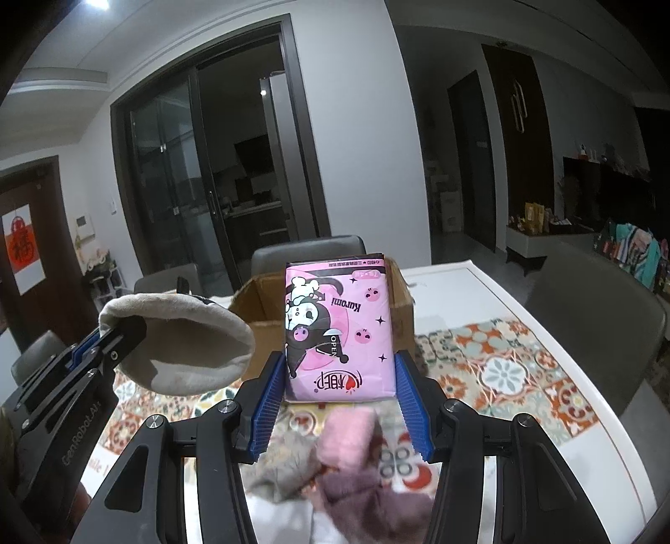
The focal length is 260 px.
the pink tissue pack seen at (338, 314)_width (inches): 1.9
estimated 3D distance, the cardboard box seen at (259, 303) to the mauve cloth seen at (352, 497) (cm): 32.6
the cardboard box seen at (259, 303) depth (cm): 41.8
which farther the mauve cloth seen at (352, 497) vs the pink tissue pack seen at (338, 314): mauve cloth
